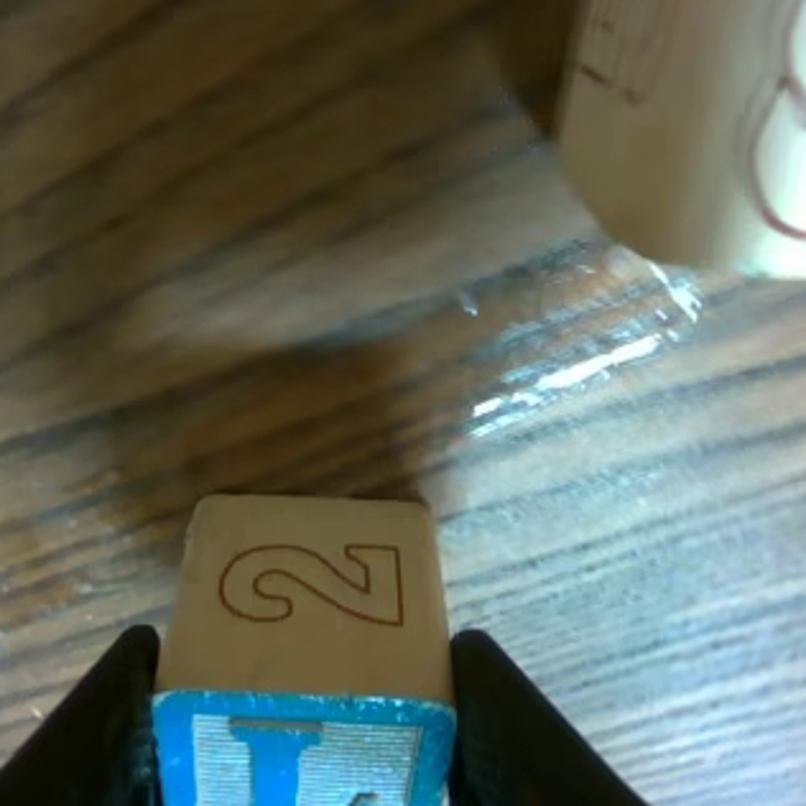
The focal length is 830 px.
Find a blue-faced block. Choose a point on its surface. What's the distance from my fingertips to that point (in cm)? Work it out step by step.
Where the fingertips would meet: pixel (328, 669), depth ≈ 9.5 cm
Blue-faced block: pixel (304, 705), depth ≈ 8.0 cm
Forward = object depth - fingertip depth = 8.0 - 9.5 = -1.5 cm
Right of the fingertips ≈ -0.2 cm
Down from the fingertips ≈ -0.2 cm
Total distance = √(forward² + right² + down²) = √((-1.5)² + (-0.2)² + (-0.2)²) = 1.5 cm
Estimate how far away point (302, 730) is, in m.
0.082
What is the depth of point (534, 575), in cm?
11.3
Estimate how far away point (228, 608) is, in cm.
9.0
